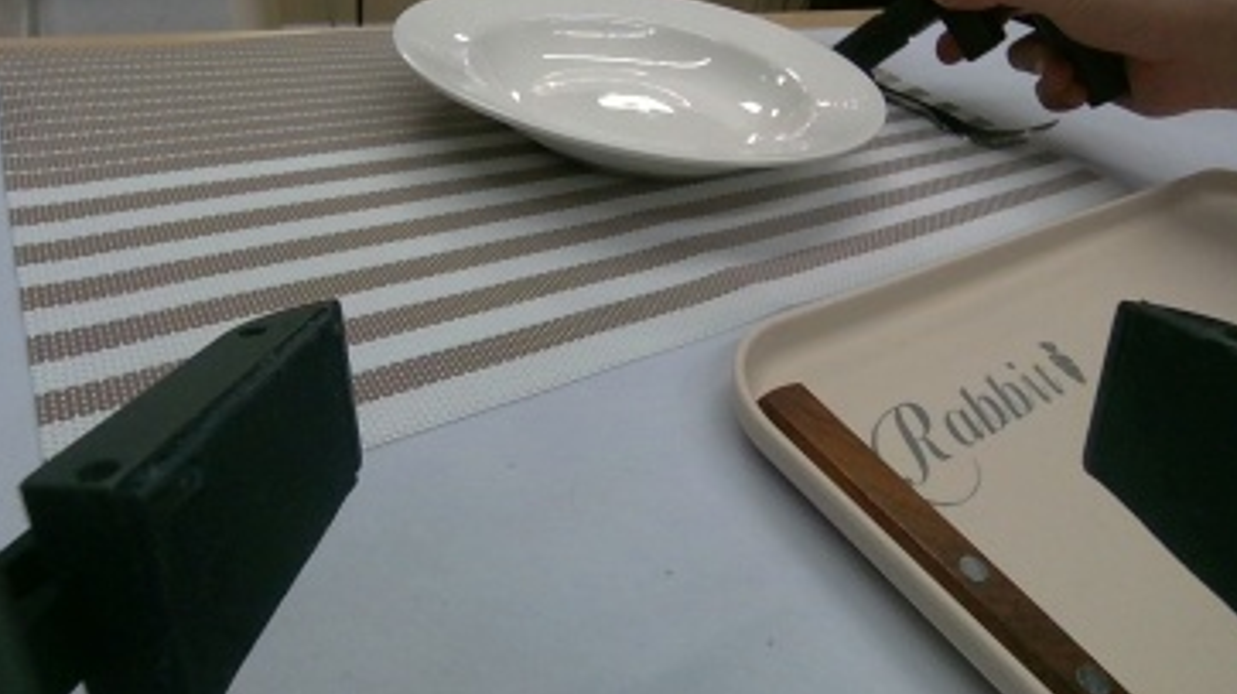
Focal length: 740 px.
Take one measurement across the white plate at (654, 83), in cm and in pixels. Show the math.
Real size ≈ 19.7 cm
Edges: (399, 42), (881, 122)
Size in pixels = √((881 - 399)² + (122 - 42)²) = 489 px
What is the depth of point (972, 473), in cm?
19.5
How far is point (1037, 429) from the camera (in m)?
0.21
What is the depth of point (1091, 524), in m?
0.19
